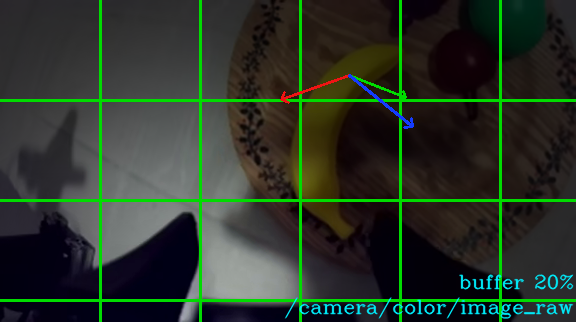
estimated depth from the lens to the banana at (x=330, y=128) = 0.226 m
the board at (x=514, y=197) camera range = 0.212 m
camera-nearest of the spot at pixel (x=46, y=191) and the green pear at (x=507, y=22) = The green pear at (x=507, y=22)
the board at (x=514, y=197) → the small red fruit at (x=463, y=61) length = 0.109 m
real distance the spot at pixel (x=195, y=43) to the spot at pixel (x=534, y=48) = 0.309 m
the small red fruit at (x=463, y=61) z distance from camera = 0.198 m
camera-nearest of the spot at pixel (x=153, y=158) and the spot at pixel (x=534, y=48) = The spot at pixel (x=534, y=48)
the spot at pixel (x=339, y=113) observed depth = 0.226 m
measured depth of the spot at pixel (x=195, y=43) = 0.301 m
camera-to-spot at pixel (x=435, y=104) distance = 0.239 m
